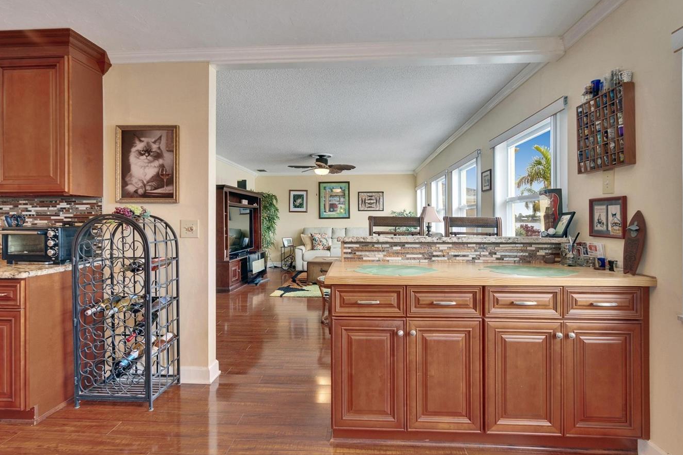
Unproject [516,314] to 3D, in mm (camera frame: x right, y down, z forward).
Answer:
(914, 455, 1809)

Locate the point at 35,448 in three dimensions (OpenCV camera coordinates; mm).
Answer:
(-1634, 1179, 1886)

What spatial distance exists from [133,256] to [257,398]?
4.50ft

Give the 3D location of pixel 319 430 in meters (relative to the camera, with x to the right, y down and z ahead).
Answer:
(-0.13, 1.18, 2.03)

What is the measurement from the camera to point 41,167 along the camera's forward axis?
2.35m

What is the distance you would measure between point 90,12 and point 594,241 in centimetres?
338

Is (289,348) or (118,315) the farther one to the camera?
(289,348)

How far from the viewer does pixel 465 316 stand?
1.83 meters

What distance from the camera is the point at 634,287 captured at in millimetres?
1750

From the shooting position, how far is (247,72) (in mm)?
3118

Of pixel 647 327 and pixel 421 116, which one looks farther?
pixel 421 116

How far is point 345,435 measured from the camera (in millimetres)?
1910

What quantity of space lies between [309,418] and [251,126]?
150 inches

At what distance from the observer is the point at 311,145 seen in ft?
19.6

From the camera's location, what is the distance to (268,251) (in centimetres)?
905

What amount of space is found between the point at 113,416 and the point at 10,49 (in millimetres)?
2464

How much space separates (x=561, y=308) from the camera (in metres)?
1.79

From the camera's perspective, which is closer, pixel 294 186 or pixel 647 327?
pixel 647 327

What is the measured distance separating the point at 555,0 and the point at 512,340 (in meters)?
1.92

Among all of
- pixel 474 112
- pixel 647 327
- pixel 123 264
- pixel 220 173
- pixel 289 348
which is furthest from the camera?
pixel 220 173

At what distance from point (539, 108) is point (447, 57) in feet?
3.17

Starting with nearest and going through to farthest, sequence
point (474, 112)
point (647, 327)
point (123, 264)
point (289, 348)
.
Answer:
point (647, 327)
point (123, 264)
point (289, 348)
point (474, 112)

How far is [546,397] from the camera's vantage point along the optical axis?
179 centimetres
